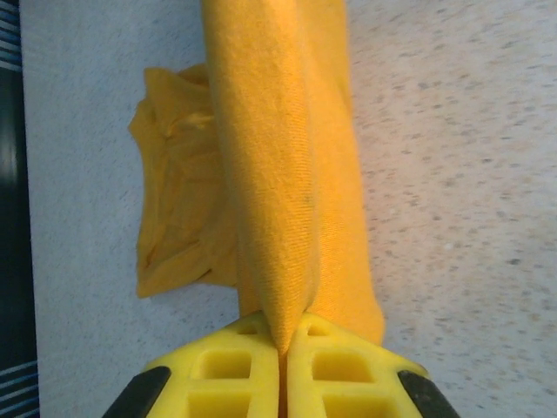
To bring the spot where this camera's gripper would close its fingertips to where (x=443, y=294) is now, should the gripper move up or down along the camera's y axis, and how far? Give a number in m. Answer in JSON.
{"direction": "down", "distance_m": 0.021}

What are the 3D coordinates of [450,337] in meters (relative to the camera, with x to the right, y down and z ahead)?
(0.110, 0.082, 0.214)

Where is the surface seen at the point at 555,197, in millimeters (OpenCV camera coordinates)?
(154, -6, 186)

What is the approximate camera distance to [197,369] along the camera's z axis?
0.214 feet

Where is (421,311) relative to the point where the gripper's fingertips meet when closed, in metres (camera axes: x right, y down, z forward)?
(0.094, 0.034, 0.131)

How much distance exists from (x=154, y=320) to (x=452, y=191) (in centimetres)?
32.4

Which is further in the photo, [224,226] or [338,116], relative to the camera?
[224,226]

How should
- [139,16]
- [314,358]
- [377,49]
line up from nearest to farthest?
[314,358]
[377,49]
[139,16]

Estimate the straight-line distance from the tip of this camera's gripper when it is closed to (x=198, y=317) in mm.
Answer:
266

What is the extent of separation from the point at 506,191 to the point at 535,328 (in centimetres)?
8.0

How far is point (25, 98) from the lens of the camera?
0.561 metres

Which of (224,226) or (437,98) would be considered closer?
(437,98)

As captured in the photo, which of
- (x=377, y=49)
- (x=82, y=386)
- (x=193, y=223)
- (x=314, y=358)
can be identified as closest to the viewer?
(x=314, y=358)

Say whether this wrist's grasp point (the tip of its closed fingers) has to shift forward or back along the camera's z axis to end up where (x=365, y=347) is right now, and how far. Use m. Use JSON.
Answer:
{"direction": "back", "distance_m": 0.022}

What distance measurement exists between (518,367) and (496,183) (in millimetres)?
108

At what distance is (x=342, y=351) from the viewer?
0.070 metres

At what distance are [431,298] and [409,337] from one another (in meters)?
0.031

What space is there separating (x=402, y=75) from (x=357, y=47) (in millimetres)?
43

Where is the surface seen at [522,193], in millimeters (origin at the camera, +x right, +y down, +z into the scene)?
(142, -9, 195)

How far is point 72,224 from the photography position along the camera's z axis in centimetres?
47.1

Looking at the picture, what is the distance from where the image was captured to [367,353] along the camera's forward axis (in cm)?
6.9

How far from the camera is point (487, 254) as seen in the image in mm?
203

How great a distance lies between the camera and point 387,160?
237 mm

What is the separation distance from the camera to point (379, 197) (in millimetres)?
240

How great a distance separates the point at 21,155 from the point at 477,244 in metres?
0.678

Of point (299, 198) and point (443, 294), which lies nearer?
point (299, 198)

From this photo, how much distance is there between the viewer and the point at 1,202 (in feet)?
1.768
